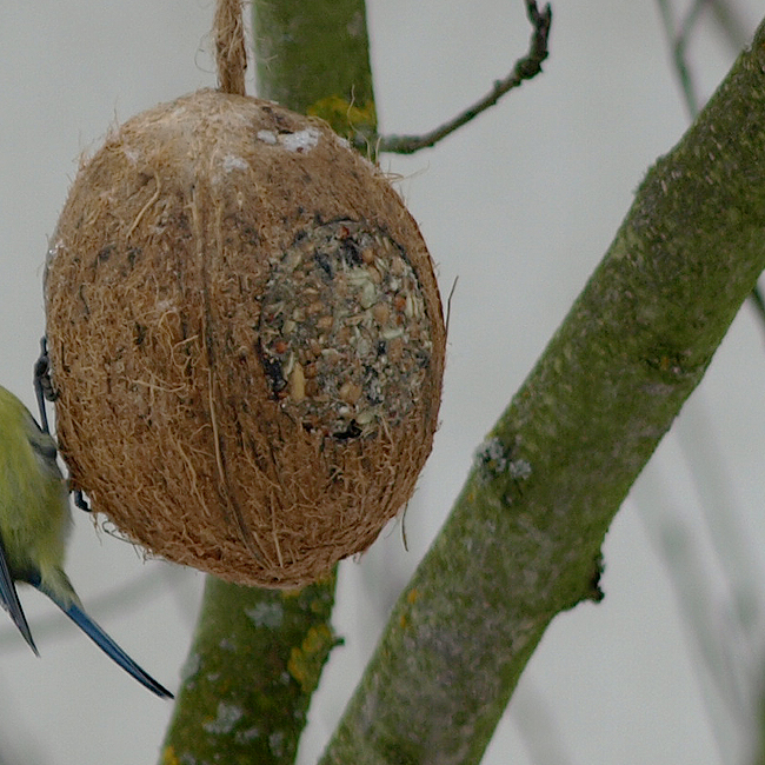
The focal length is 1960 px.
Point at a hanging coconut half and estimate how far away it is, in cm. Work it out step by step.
Pixel: (243, 338)
Opposite edges: (201, 91), (284, 584)
Size in the image = sqrt((284 - 201)^2 + (584 - 91)^2) = 500 px
True size: about 11.7 cm
Depth = focal length * true size / size in the image = 1960 * 11.7 / 500 = 45.9 cm
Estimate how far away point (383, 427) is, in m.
0.462
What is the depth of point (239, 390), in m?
0.450
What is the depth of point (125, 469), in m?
0.466
